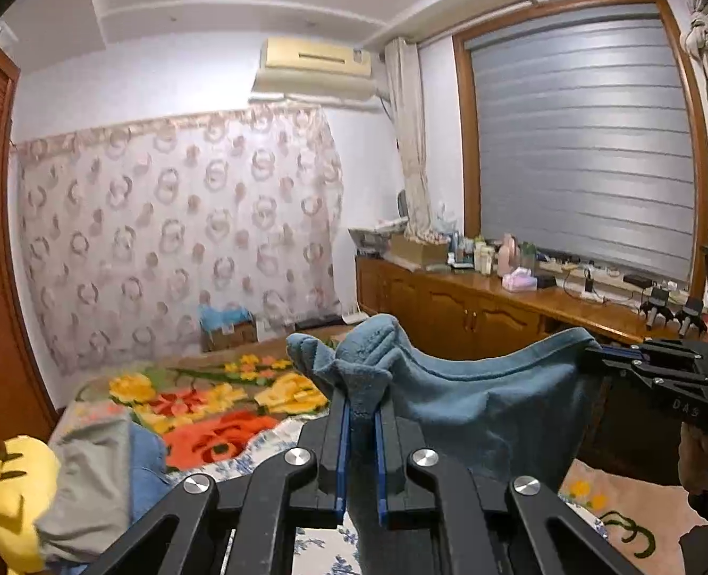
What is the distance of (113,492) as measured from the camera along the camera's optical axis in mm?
222

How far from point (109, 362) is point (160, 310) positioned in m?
0.50

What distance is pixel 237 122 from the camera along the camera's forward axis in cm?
178.3

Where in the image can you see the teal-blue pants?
[482, 403]

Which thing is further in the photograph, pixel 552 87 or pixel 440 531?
pixel 552 87

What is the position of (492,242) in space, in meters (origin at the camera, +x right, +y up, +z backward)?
(0.814, 0.274, -1.806)

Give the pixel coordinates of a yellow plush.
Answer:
(15, 482)

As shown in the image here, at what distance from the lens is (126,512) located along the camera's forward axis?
0.681ft

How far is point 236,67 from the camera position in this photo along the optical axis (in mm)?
1685

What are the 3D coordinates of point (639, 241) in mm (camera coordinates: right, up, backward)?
(1322, 252, -1092)

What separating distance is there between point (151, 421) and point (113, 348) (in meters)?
1.12

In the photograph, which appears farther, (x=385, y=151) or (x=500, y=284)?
(x=385, y=151)

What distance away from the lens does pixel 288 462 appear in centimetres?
7.0

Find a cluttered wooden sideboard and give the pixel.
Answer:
(482, 307)

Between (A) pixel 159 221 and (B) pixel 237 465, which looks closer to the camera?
(B) pixel 237 465

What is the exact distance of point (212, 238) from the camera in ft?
6.07

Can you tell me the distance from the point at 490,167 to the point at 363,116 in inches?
38.76

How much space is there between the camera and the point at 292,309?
2154 millimetres

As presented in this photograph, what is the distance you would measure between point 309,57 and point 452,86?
93.9 cm

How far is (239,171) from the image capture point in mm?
1857
